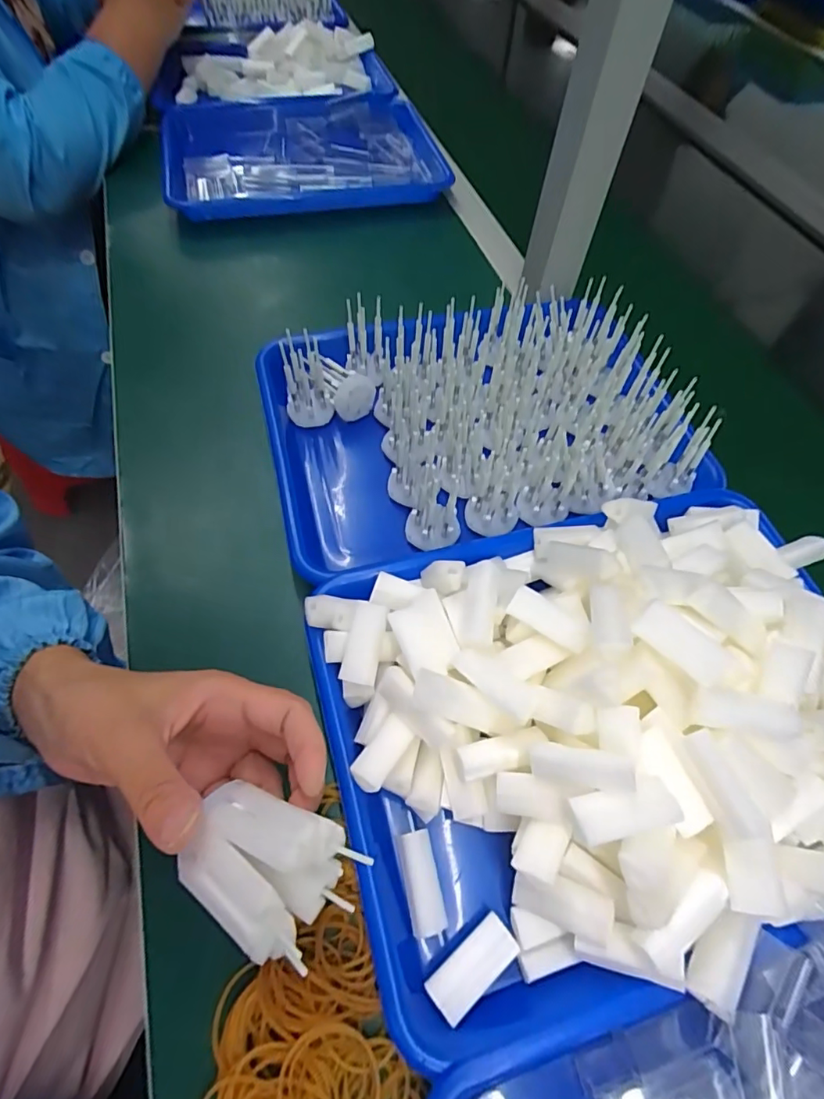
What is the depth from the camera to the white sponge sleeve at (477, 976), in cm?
24.7
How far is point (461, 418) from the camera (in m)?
0.383
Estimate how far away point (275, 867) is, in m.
0.192
